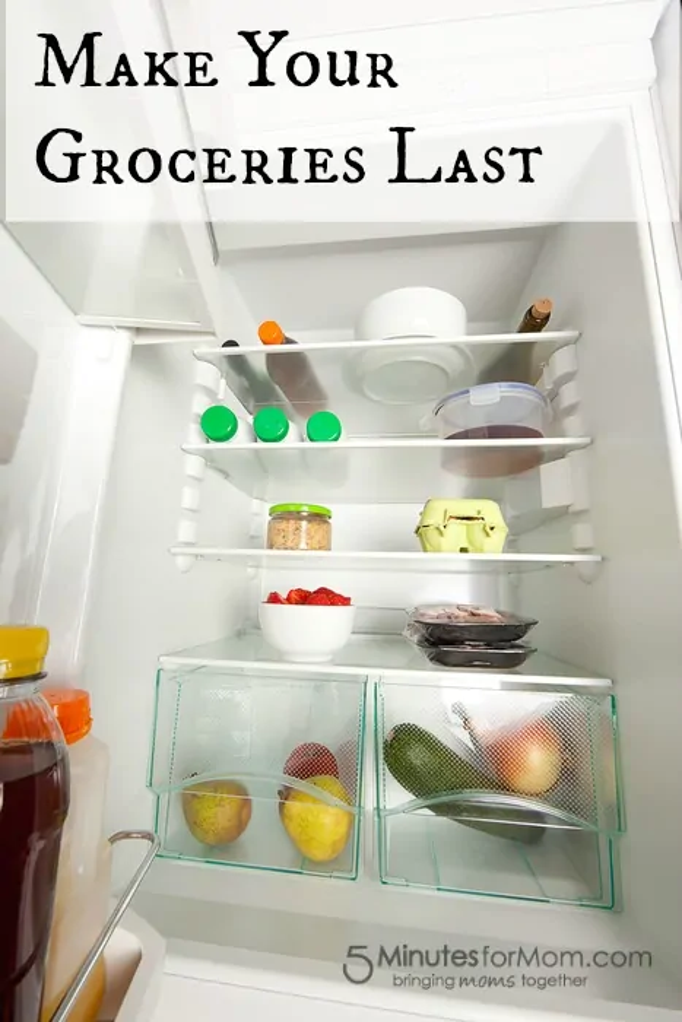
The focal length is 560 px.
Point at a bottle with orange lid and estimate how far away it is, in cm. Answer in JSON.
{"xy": [292, 371], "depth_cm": 73.6}
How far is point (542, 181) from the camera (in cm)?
64.5
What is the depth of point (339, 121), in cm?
62.7
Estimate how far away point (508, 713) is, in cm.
58.1
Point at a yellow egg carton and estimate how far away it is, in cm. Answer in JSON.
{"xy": [462, 527], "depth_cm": 65.0}
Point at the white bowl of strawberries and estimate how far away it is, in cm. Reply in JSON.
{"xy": [307, 624], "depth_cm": 61.9}
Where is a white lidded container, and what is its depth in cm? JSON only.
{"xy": [494, 413], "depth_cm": 66.0}
